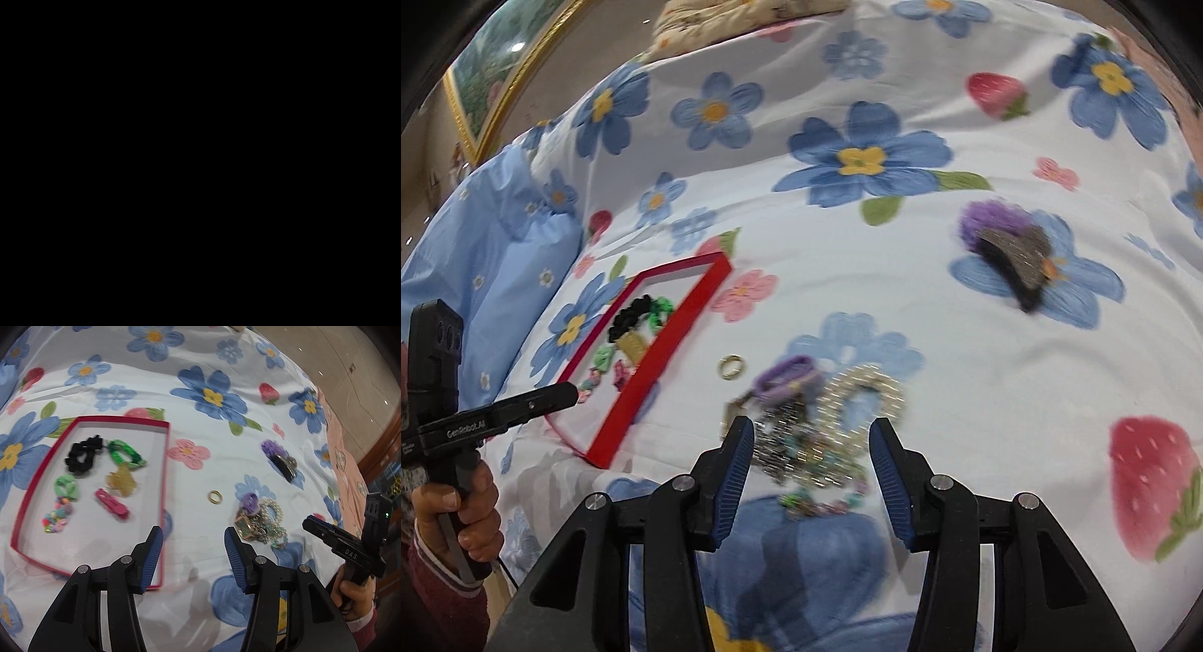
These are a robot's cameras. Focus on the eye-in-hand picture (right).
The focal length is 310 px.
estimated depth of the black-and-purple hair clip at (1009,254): 21 centimetres
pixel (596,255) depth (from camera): 60 centimetres
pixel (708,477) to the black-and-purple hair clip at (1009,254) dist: 26 centimetres
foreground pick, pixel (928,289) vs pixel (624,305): pixel (928,289)
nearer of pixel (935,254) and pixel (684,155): pixel (935,254)
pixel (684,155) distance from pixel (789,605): 68 centimetres
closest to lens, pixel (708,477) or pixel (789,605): pixel (708,477)
